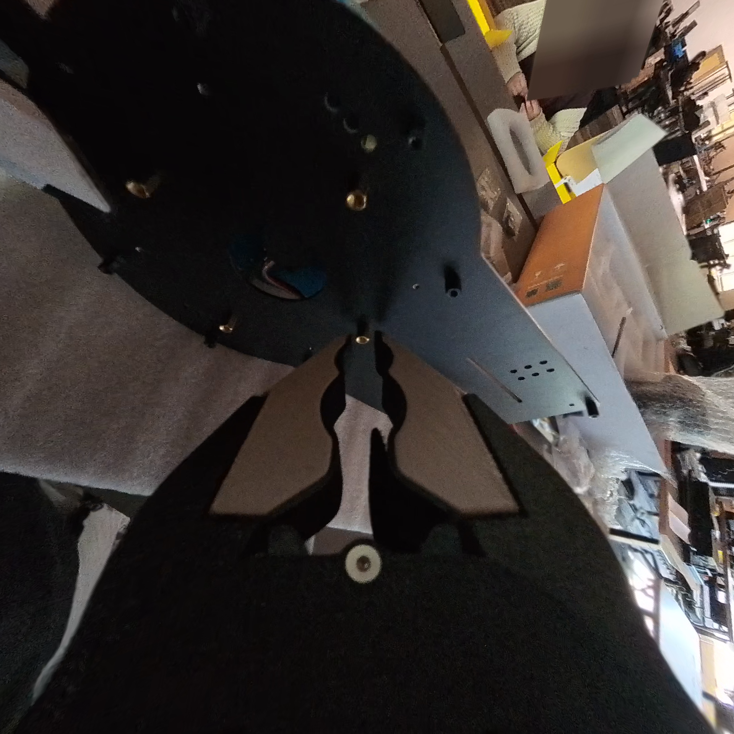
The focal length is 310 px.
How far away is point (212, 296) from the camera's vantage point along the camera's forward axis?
0.491 ft

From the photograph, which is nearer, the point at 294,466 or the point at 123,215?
the point at 294,466

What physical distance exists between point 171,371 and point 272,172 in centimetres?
12.1

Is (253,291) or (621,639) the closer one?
(621,639)

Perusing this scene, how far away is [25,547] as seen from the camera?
0.596 feet

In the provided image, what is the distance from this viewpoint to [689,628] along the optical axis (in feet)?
5.84

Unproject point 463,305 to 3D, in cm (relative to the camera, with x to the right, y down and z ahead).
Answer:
(4.3, -2.7, 13.6)

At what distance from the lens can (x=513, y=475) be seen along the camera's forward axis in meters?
0.07

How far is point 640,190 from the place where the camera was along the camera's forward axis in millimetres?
681

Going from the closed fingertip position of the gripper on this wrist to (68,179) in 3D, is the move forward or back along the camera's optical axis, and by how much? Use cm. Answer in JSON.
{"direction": "back", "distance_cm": 6.3}

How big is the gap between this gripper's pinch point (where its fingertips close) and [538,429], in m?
0.33

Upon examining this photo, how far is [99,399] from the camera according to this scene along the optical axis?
0.15 metres

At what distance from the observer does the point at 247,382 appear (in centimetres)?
18.9

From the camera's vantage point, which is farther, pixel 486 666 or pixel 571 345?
pixel 571 345

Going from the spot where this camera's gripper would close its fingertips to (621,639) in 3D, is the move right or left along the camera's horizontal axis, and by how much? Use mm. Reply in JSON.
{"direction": "right", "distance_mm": 39}

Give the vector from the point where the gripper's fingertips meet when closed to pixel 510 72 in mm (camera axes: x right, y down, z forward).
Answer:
(622, -1263, 1184)

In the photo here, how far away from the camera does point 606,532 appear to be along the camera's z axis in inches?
18.40

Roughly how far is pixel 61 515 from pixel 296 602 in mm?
287

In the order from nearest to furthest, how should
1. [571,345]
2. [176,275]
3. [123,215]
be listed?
[123,215] → [176,275] → [571,345]

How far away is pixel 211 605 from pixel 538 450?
1.413 ft

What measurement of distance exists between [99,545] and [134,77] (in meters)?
0.50

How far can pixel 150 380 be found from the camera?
0.16 meters

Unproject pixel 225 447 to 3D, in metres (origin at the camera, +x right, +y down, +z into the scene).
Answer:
(-0.036, 0.020, 0.078)

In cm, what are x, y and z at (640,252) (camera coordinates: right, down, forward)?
(66.7, -27.9, 75.0)

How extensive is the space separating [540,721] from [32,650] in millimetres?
321

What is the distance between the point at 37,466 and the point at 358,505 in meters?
0.17

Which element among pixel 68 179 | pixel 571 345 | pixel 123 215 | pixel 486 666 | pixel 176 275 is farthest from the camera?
pixel 571 345
